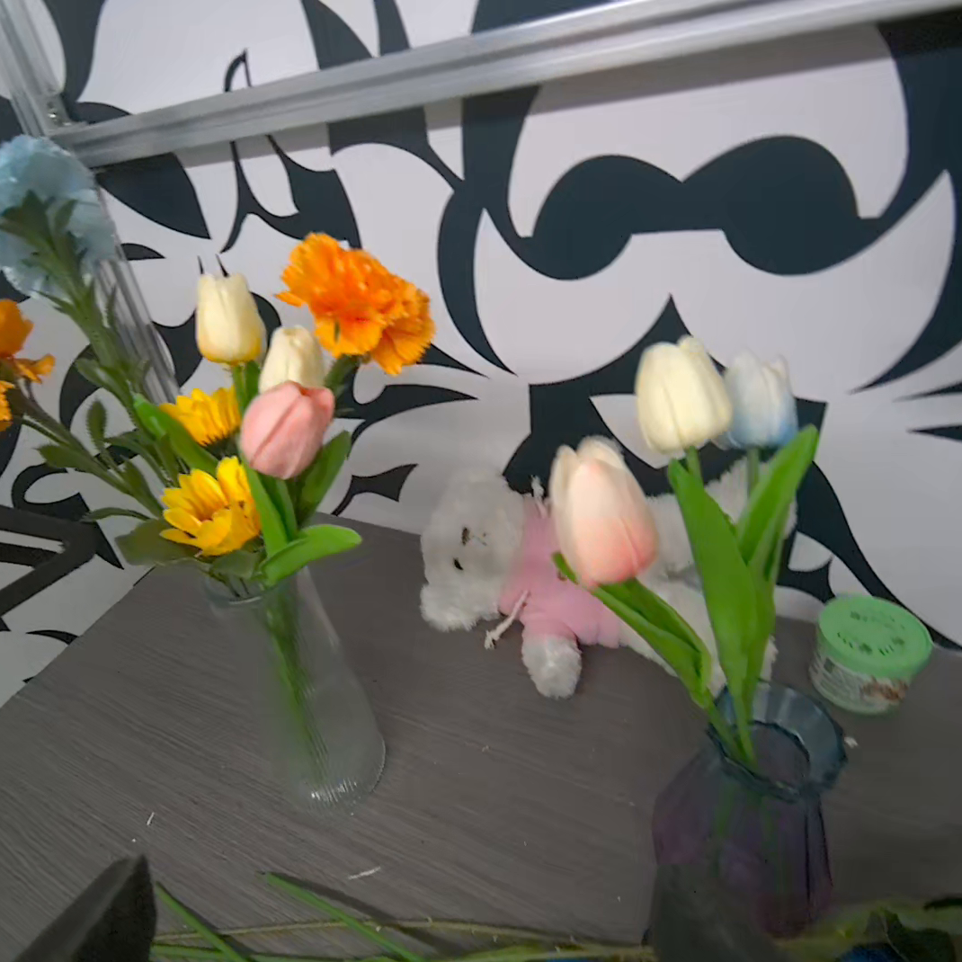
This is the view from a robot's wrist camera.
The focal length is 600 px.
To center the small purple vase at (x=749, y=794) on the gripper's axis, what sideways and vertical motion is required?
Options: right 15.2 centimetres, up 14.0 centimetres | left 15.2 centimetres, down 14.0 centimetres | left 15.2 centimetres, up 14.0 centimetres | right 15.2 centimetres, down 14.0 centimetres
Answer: right 15.2 centimetres, down 14.0 centimetres
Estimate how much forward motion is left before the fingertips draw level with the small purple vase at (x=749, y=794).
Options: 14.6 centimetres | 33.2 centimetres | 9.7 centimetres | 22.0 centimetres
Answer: 14.6 centimetres
